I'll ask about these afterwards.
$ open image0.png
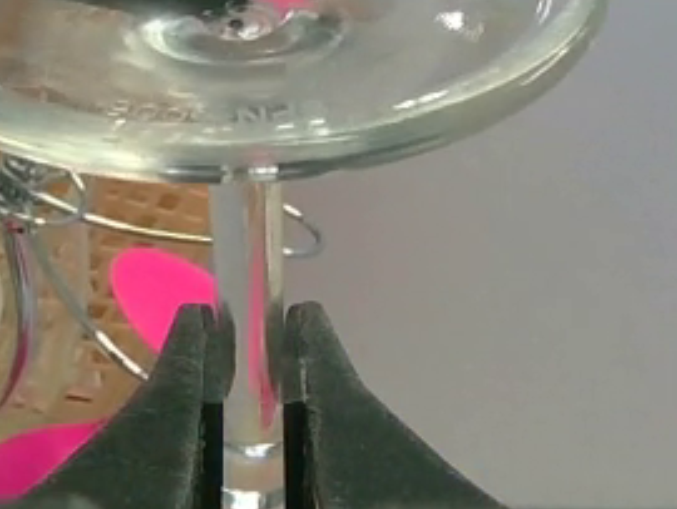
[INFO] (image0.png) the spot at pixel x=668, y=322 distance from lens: 71.0 cm
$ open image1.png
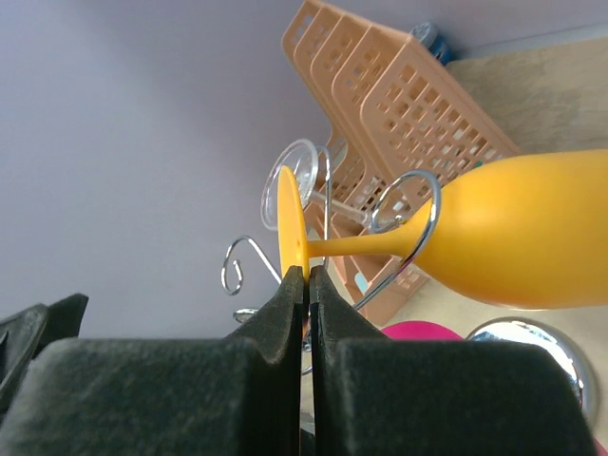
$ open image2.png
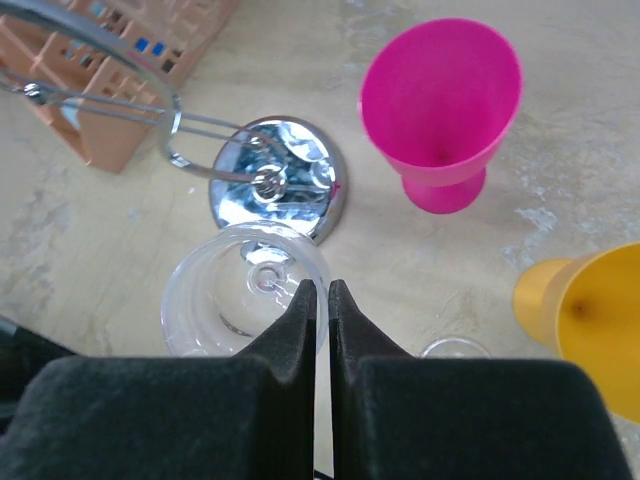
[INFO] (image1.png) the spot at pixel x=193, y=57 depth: 67.9 cm
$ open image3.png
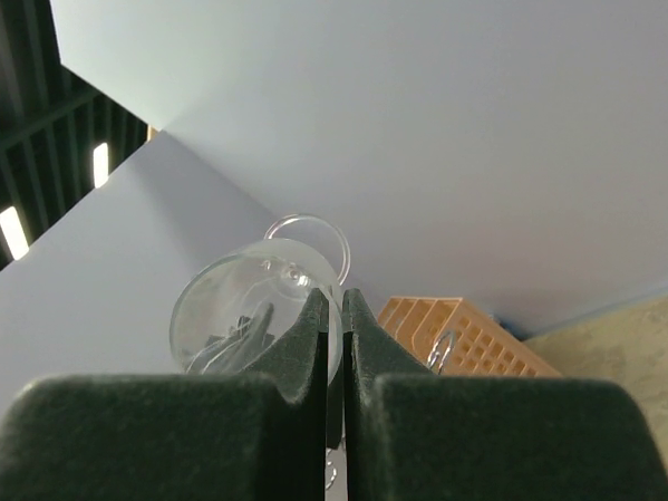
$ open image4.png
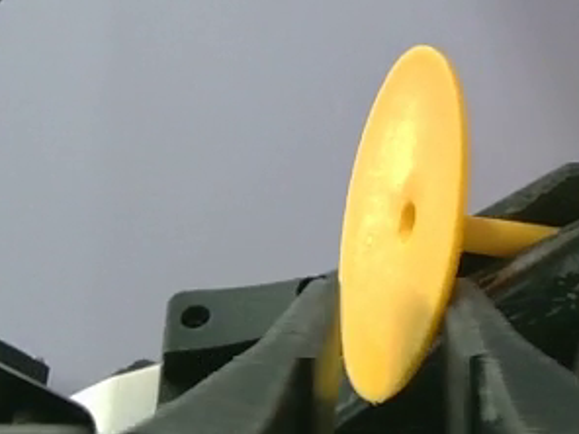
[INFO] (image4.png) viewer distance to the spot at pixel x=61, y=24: 84.9 cm
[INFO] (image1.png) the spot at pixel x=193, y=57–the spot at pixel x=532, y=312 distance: 67.7 cm
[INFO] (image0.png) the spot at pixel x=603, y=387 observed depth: 74.1 cm
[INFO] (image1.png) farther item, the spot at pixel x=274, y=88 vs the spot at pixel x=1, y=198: the spot at pixel x=274, y=88
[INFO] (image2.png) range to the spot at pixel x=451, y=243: 35.4 cm
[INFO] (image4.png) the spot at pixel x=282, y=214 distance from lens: 86.6 cm
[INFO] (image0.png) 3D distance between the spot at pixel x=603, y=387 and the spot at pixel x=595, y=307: 5.9 cm
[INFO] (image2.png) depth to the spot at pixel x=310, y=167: 37.7 cm
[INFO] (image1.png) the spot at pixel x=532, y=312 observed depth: 43.4 cm
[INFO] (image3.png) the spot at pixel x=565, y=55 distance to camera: 53.0 cm
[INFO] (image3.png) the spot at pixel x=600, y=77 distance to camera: 52.8 cm
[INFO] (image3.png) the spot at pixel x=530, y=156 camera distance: 64.6 cm
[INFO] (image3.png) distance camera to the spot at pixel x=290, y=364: 8.5 cm
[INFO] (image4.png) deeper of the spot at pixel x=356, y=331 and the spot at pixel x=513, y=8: the spot at pixel x=513, y=8
